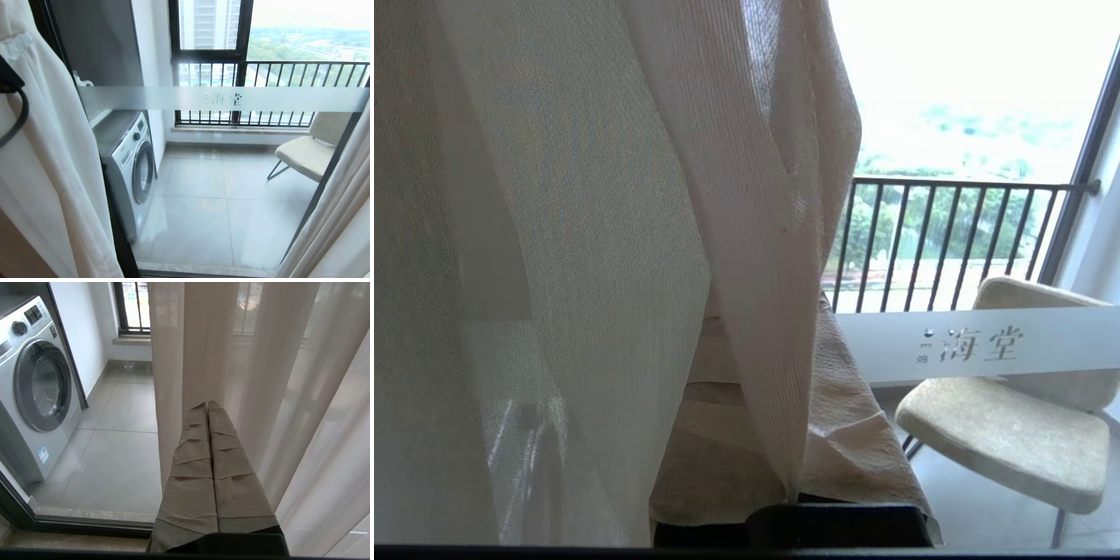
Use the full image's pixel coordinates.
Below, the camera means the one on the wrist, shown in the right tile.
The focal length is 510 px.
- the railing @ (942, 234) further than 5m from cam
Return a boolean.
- False
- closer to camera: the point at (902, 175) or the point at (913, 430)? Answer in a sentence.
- Of the two, the point at (902, 175) and the point at (913, 430), the one nearest the camera is the point at (913, 430).
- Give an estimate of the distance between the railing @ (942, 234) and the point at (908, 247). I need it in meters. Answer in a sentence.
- The vector from the railing @ (942, 234) to the point at (908, 247) has a length of 0.15m.
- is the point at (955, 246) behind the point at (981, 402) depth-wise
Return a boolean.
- True
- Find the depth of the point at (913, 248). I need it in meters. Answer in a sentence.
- Seen from the camera, the point at (913, 248) lies at a depth of 2.16m.
